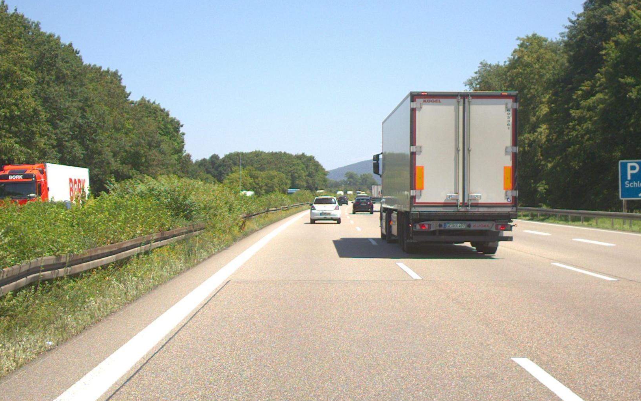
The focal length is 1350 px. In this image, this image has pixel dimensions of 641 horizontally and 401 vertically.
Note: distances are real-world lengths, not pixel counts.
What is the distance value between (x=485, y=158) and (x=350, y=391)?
21.4 metres

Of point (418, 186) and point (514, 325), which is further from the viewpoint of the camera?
point (418, 186)

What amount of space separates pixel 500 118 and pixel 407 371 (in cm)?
2031

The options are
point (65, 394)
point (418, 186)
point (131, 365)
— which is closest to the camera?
point (65, 394)

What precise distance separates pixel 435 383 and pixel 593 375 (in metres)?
1.44

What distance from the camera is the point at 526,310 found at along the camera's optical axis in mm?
17920

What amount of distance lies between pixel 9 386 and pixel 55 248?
5.09 meters

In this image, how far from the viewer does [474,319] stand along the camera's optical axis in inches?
646

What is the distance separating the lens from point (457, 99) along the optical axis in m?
31.3

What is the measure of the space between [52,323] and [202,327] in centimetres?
171

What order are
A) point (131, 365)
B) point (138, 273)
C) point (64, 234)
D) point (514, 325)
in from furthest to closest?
1. point (138, 273)
2. point (64, 234)
3. point (514, 325)
4. point (131, 365)

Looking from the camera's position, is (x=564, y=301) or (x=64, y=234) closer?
(x=64, y=234)

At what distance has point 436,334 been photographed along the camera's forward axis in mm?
14876

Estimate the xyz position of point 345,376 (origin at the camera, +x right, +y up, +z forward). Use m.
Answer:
(0.21, -1.47, 11.31)

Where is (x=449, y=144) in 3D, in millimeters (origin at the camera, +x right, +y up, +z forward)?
(3006, 1287, 31386)

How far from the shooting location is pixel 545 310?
17.9 meters

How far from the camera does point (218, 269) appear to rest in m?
27.2

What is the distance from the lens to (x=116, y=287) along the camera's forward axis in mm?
19372

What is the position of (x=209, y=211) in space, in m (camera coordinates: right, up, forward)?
(-2.97, -0.28, 36.10)

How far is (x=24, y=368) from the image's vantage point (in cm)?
1165

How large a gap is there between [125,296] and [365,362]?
6.97m

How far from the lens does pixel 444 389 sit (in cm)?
1066

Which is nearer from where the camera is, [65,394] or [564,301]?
[65,394]
